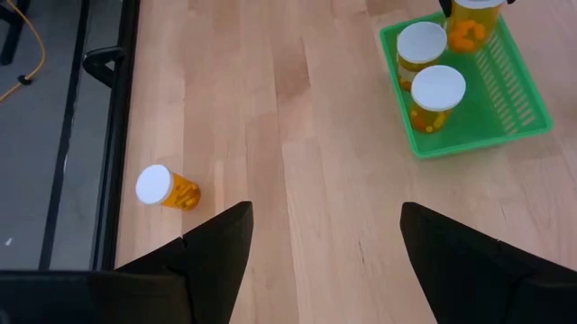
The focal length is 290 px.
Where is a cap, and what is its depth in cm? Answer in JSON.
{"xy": [155, 180], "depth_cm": 32.2}
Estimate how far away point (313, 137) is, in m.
0.361
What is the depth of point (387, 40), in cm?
32.4
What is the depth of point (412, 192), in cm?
31.1
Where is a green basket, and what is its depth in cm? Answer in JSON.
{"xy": [499, 115], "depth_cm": 30.5}
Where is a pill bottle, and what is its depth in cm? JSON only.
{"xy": [439, 85], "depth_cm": 27.0}
